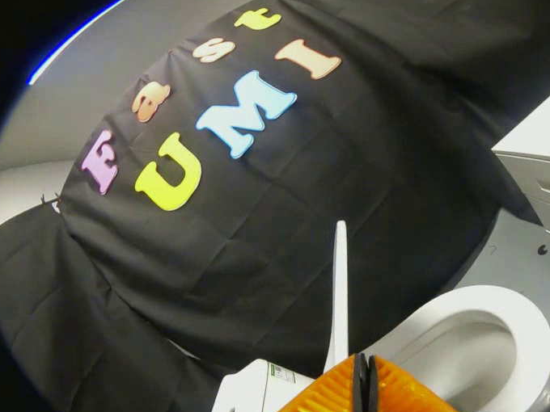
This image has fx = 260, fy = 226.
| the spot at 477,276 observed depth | 787mm |
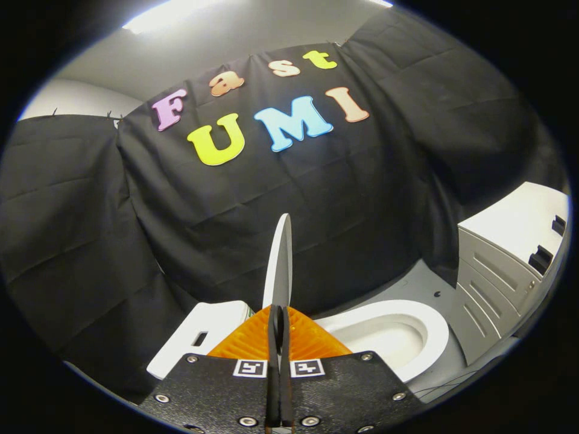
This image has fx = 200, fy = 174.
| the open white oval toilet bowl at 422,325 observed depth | 317mm |
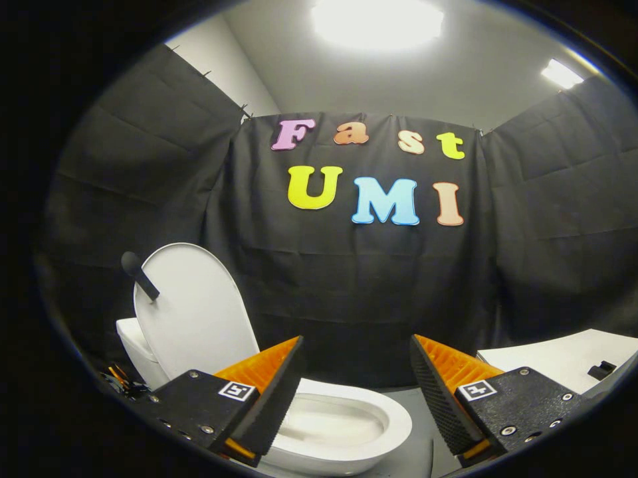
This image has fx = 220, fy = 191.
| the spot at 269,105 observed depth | 2402mm |
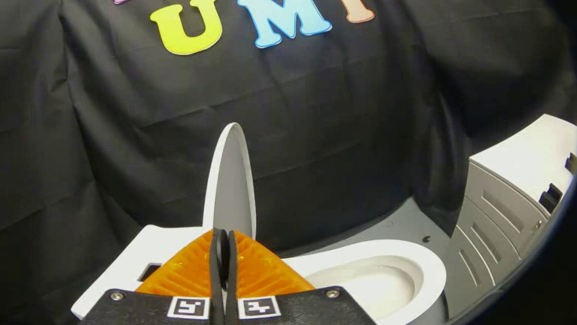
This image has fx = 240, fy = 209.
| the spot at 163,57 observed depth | 809mm |
